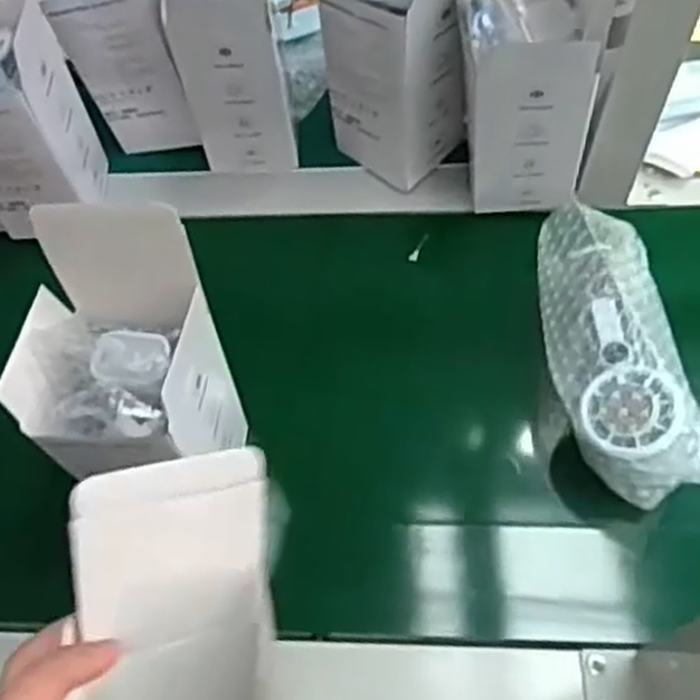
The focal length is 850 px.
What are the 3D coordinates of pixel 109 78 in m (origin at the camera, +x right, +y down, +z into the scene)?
(-0.179, -0.201, 0.606)

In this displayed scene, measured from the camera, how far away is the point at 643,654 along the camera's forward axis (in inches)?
19.87

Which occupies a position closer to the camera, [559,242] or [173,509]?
[173,509]

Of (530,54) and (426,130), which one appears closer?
(530,54)

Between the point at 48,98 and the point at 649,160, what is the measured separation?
1.415 ft

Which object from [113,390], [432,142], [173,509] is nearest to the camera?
[173,509]

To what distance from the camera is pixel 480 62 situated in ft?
1.618

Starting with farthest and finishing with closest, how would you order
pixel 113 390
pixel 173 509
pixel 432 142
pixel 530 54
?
pixel 432 142 > pixel 530 54 > pixel 113 390 > pixel 173 509

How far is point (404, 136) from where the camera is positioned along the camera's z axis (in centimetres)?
59.3

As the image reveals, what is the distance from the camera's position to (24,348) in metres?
0.397

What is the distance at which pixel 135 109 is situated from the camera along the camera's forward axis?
2.075ft

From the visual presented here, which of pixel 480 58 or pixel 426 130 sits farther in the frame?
pixel 426 130

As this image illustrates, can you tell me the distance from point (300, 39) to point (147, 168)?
16.5 centimetres

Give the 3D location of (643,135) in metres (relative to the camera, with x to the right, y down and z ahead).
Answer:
(0.194, -0.142, 0.568)

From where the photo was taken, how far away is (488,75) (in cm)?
49.6

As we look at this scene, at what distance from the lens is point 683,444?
483mm

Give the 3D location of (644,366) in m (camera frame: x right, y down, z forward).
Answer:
(0.171, 0.008, 0.511)

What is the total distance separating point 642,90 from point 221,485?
14.74 inches

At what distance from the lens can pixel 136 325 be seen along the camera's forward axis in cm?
44.8

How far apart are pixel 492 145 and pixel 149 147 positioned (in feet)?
0.916

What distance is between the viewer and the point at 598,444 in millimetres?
504

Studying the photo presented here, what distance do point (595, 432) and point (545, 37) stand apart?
0.743 feet

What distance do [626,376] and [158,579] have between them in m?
0.315
